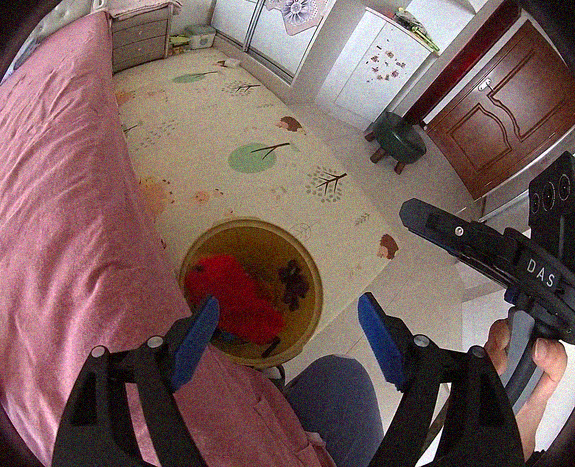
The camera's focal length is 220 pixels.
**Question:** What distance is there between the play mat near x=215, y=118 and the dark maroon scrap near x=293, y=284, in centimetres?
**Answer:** 82.3

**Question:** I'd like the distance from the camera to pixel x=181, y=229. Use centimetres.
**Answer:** 64.6

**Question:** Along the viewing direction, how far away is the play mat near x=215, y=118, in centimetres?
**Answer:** 86.7

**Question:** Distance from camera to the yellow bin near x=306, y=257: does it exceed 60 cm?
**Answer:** no

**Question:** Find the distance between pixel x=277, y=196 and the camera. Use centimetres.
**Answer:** 81.4

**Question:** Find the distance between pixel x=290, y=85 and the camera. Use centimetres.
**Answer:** 97.6

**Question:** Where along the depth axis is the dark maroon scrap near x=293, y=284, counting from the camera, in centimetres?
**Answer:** 51.7

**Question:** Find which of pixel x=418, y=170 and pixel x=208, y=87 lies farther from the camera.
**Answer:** pixel x=418, y=170

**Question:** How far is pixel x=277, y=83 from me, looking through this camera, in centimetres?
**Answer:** 102.5

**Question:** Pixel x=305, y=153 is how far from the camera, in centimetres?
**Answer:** 95.4

